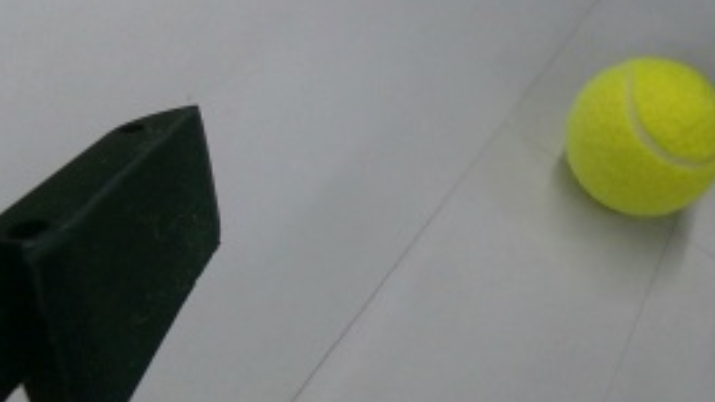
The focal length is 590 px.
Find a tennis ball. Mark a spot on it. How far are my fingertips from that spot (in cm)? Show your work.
Where the fingertips would meet: pixel (471, 159), depth ≈ 10.8 cm
Tennis ball: pixel (648, 123), depth ≈ 22.2 cm
Ahead = object depth - fingertip depth = 22.2 - 10.8 = 11.4 cm
Right of the fingertips ≈ 7.2 cm
Down from the fingertips ≈ -1.9 cm
Straight-line distance = √(ahead² + right² + down²) = √(11.4² + 7.2² + (-1.9)²) = 13.6 cm
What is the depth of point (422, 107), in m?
0.28
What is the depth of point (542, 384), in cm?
21.4
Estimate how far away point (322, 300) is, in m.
0.21
